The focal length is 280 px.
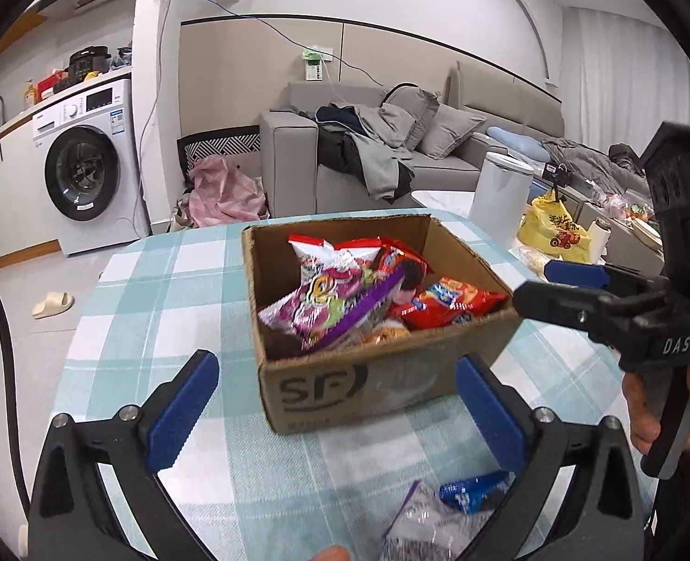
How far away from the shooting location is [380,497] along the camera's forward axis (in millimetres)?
214

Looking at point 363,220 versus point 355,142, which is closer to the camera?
point 363,220

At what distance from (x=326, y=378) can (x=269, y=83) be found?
2239 millimetres

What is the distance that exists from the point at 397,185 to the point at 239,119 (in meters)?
1.33

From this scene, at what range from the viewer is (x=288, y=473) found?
22.7 cm

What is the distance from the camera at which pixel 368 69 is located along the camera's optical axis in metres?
1.84

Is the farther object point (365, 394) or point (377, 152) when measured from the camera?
point (377, 152)

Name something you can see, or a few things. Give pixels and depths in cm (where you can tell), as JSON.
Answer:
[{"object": "sofa", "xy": [347, 190], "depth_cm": 164.8}, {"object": "washing machine", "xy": [85, 166]}, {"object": "brown cardboard box", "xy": [358, 387], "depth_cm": 21.9}, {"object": "yellow bag", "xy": [557, 229], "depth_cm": 82.5}]

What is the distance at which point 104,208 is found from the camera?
1239 mm

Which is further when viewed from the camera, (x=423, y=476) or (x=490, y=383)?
(x=423, y=476)

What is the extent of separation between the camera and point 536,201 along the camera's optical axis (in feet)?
3.06

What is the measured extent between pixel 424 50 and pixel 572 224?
2.09 metres

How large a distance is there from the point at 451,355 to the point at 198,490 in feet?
0.91

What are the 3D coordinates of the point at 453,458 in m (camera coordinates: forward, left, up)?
(0.245, -0.117, -0.192)

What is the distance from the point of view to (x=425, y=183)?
1.73 meters

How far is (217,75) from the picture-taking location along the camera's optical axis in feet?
4.99

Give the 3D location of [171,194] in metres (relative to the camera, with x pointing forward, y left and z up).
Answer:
(1.586, 1.161, 0.571)

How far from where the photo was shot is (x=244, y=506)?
0.19 m
